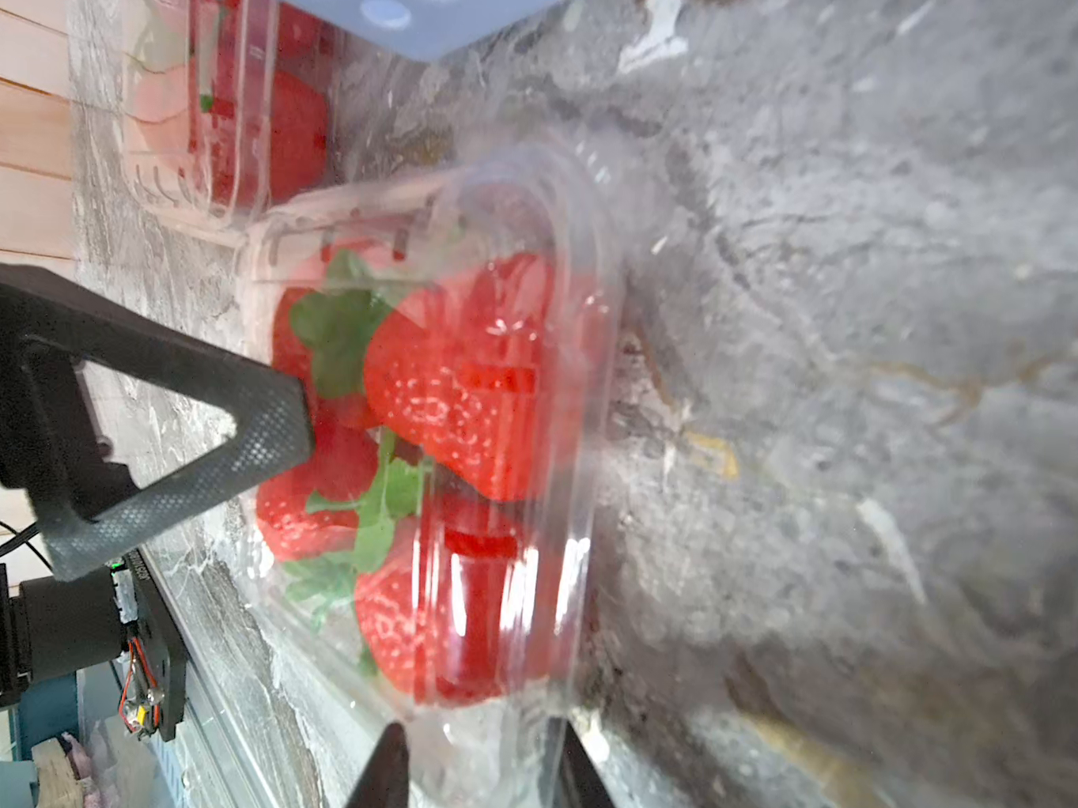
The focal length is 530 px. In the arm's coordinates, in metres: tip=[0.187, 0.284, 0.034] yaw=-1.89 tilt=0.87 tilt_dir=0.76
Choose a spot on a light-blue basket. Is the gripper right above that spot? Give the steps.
Light-blue basket: pixel (420, 19)
Going straight down, the gripper lands at: (561, 705)
Gap right in the image ~ -0.028 m
Gap up in the image ~ 0.131 m
Image right, in the arm's axes = (cos(yaw), sin(yaw)) = (cos(-1.89), sin(-1.89)) = (-0.314, -0.949)
Image up, in the arm's axes = (-sin(yaw), cos(yaw)) = (0.949, -0.314)
Move = gap right * image right + gap up * image up = -0.028 * (-0.314, -0.949) + 0.131 * (0.949, -0.314) = (0.133, -0.015) m
Goal = tip + move = (0.187, 0.284) + (0.133, -0.015) = (0.320, 0.269) m
Length of the move = sqrt(0.133**2 + (-0.015)**2) = 0.134 m
Lined up (within 0.02 m)? 0.134 >= 0.02, so no
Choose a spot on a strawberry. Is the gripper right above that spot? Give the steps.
Strawberry: pixel (341, 444)
Going straight down, the gripper lands at: (561, 705)
Gap right in the image ~ -0.028 m
Gap up in the image ~ 0.050 m
Image right, in the arm's axes = (cos(yaw), sin(yaw)) = (cos(-1.89), sin(-1.89)) = (-0.314, -0.949)
Image up, in the arm's axes = (-sin(yaw), cos(yaw)) = (0.949, -0.314)
Move = gap right * image right + gap up * image up = -0.028 * (-0.314, -0.949) + 0.050 * (0.949, -0.314) = (0.056, 0.011) m
Goal = tip + move = (0.187, 0.284) + (0.056, 0.011) = (0.243, 0.295) m
Length of the move = sqrt(0.056**2 + 0.011**2) = 0.057 m
Lined up (within 0.02 m)? 0.057 >= 0.02, so no
